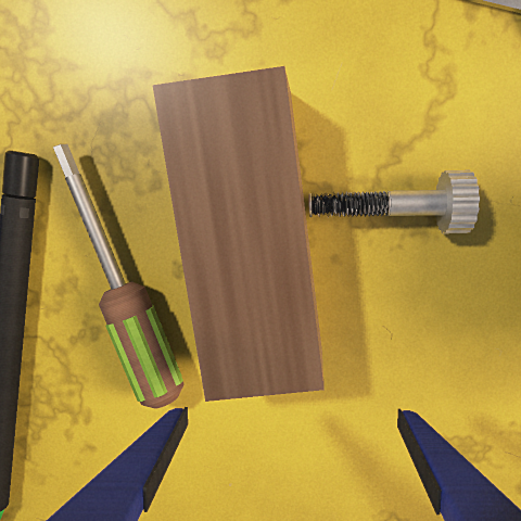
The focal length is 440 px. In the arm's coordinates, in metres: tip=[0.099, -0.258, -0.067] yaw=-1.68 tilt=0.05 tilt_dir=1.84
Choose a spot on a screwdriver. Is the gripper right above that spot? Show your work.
Screwdriver: at (127, 308)
Going straight down, the gripper lands at: (297, 365)
Error right in the image ≈ -0.055 m
Error up in the image ≈ 0.011 m
Image right, in the arm's axes = (cos(yaw), sin(yaw)) = (cos(-1.68), sin(-1.68)) = (-0.109, -0.994)
Image up, in the arm's axes = (-sin(yaw), cos(yaw)) = (0.994, -0.109)
Move = error right × image right + error up × image up = -0.055 × (-0.109, -0.994) + 0.011 × (0.994, -0.109) = (0.017, 0.053) m
Target = tip + move = (0.099, -0.258) + (0.017, 0.053) = (0.116, -0.205) m
Length of the move = √(0.017² + 0.053²) = 0.056 m
Lined up (within 0.02 m)? 0.056 ≥ 0.02, so no
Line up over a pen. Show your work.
Pen: at (8, 330)
Going straight down, the gripper lands at: (297, 365)
Error right in the image ≈ -0.099 m
Error up in the image ≈ 0.000 m
Image right, in the arm's axes = (cos(yaw), sin(yaw)) = (cos(-1.68), sin(-1.68)) = (-0.109, -0.994)
Image up, in the arm's axes = (-sin(yaw), cos(yaw)) = (0.994, -0.109)
Move = error right × image right + error up × image up = -0.099 × (-0.109, -0.994) + 0.000 × (0.994, -0.109) = (0.011, 0.098) m
Target = tip + move = (0.099, -0.258) + (0.011, 0.098) = (0.110, -0.160) m
Length of the move = √(0.011² + 0.098²) = 0.099 m
Lined up already (within 0.02 m)? 0.099 ≥ 0.02, so no
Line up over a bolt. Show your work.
Bolt: at (443, 202)
Going straight down, the gripper lands at: (297, 365)
Error right in the image ≈ 0.042 m
Error up in the image ≈ 0.046 m
Image right, in the arm's axes = (cos(yaw), sin(yaw)) = (cos(-1.68), sin(-1.68)) = (-0.109, -0.994)
Image up, in the arm's axes = (-sin(yaw), cos(yaw)) = (0.994, -0.109)
Move = error right × image right + error up × image up = 0.042 × (-0.109, -0.994) + 0.046 × (0.994, -0.109) = (0.041, -0.047) m
Target = tip + move = (0.099, -0.258) + (0.041, -0.047) = (0.140, -0.305) m
Length of the move = √(0.041² + (-0.047)²) = 0.062 m
Lined up already (within 0.02 m)? 0.062 ≥ 0.02, so no
